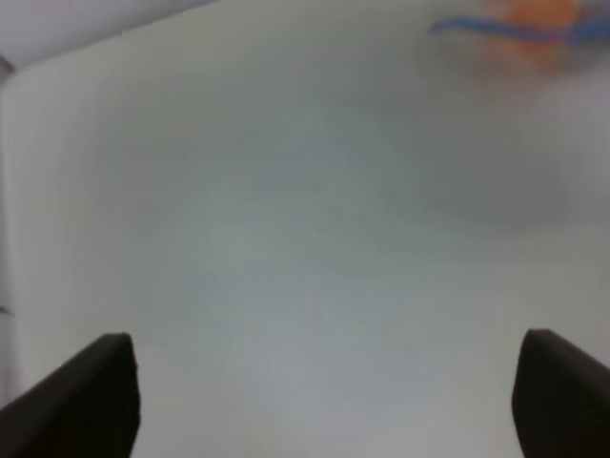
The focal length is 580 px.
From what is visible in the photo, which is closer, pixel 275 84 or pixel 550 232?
pixel 550 232

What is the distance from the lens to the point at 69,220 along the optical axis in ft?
1.903

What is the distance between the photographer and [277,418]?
0.448 meters

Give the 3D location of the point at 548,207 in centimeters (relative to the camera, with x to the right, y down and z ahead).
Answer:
(19.6, -1.4, 46.8)

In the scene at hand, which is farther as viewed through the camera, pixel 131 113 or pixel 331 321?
pixel 131 113

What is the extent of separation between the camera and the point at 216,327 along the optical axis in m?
0.494

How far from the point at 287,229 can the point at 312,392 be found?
5.68 inches

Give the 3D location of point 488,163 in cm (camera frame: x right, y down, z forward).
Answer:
(15.8, -5.3, 49.8)

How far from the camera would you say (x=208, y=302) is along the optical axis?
50.5 cm

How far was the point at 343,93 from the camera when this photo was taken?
0.569 meters

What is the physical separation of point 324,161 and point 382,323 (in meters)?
0.165

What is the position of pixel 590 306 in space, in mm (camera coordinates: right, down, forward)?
(208, 59, 425)

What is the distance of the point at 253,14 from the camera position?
25.66 inches

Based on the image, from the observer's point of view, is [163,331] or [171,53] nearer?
[163,331]

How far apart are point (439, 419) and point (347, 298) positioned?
116 millimetres

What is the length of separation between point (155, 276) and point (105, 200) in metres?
0.108

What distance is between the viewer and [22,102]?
680mm

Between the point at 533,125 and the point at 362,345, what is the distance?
0.789 ft

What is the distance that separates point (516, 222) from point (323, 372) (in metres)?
0.195

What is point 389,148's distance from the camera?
1.737 ft

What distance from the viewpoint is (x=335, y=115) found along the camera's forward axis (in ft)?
1.835
